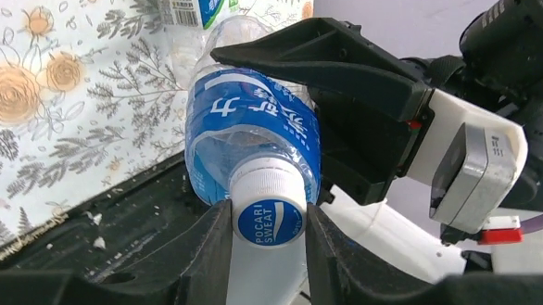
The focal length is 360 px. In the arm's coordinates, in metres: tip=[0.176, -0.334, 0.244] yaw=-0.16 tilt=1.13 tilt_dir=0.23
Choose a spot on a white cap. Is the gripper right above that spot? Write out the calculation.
White cap: at (268, 196)
Going straight down, the gripper lands at: (269, 211)
Gap right in the picture ≈ -0.008 m
Gap up in the picture ≈ 0.014 m
Picture right, in the arm's axes = (cos(yaw), sin(yaw)) = (cos(-0.16), sin(-0.16)) = (0.987, -0.159)
Picture up, in the arm's axes = (-sin(yaw), cos(yaw)) = (0.159, 0.987)
Move = gap right × picture right + gap up × picture up = -0.008 × (0.987, -0.159) + 0.014 × (0.159, 0.987) = (-0.006, 0.015) m
Target = tip + move = (0.176, -0.334) + (-0.006, 0.015) = (0.170, -0.319) m
Distance to move = √((-0.006)² + 0.015²) = 0.016 m
Lined up (within 0.02 m)? 0.016 < 0.02, so yes
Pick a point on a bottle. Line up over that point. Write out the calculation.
Bottle: at (252, 133)
Going straight down, the gripper lands at: (269, 211)
Gap right in the picture ≈ 0.019 m, after correcting for the viewing angle (in raw pixels, the point is left of the landing spot)
Gap up in the picture ≈ 0.023 m
Picture right, in the arm's axes = (cos(yaw), sin(yaw)) = (cos(-0.16), sin(-0.16)) = (0.987, -0.159)
Picture up, in the arm's axes = (-sin(yaw), cos(yaw)) = (0.159, 0.987)
Move = gap right × picture right + gap up × picture up = 0.019 × (0.987, -0.159) + 0.023 × (0.159, 0.987) = (0.022, 0.020) m
Target = tip + move = (0.176, -0.334) + (0.022, 0.020) = (0.198, -0.314) m
Distance to move = √(0.022² + 0.020²) = 0.030 m
Lined up before the move (within 0.02 m)? 0.030 ≥ 0.02, so no
